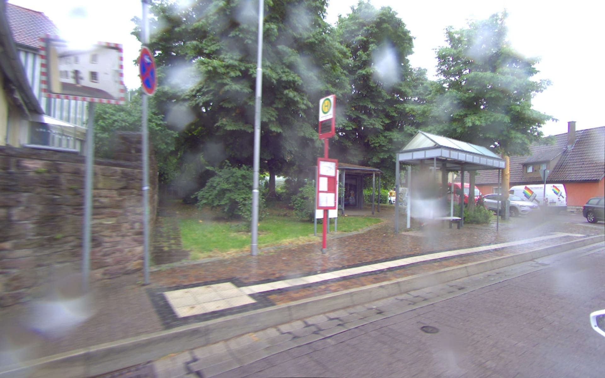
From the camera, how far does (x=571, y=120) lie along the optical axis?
103 ft

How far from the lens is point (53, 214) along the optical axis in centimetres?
386

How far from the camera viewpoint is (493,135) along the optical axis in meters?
13.2

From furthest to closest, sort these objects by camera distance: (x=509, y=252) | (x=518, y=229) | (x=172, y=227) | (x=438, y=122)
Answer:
(x=438, y=122)
(x=518, y=229)
(x=172, y=227)
(x=509, y=252)

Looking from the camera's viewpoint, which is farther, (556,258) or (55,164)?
(556,258)

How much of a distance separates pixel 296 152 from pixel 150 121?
12.9 meters

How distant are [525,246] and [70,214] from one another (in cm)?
954

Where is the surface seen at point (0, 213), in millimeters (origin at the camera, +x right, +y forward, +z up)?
(-3349, 3409, -234)

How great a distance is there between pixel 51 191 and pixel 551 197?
32772mm

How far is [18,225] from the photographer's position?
11.7ft

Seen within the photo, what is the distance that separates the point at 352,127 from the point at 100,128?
15.2 metres

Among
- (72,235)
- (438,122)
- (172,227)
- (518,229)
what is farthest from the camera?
(438,122)

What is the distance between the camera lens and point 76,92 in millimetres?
3830

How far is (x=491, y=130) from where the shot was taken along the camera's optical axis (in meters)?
12.2

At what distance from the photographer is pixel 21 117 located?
9362 mm

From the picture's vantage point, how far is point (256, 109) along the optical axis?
21.0 feet

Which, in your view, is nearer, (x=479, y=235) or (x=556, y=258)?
(x=556, y=258)

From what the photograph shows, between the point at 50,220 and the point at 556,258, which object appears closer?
the point at 50,220

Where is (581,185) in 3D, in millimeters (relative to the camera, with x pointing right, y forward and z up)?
(24689, 27649, 532)

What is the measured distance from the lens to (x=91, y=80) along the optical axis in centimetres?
390

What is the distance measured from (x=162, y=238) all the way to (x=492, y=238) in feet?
28.9

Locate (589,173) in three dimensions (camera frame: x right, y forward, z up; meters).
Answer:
(24.84, 27.12, 1.53)

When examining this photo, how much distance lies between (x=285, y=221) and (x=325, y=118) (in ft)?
17.1
